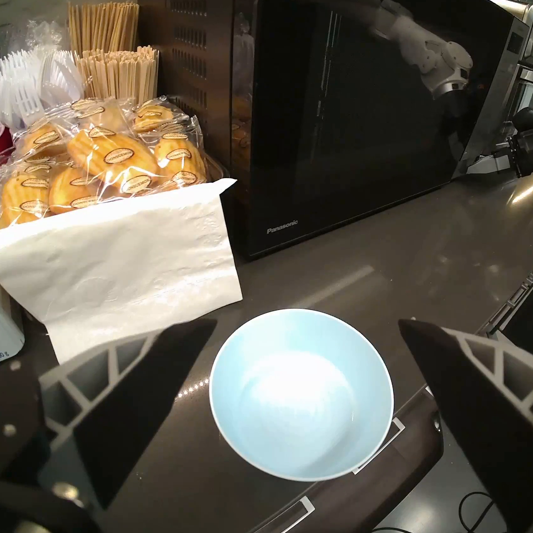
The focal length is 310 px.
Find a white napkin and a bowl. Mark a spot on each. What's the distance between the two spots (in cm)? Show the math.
White napkin: pixel (115, 264), depth ≈ 21.3 cm
Bowl: pixel (301, 395), depth ≈ 22.9 cm
Difference across the image ≈ 17.0 cm
Depth difference = 22.9 − 21.3 = 1.6 cm
Distance = √(difference across the image² + depth difference²) = √(17.0² + 1.6²) = 17.1 cm
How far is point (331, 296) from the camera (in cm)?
31.5
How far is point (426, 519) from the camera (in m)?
0.732
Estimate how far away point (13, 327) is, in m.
0.198
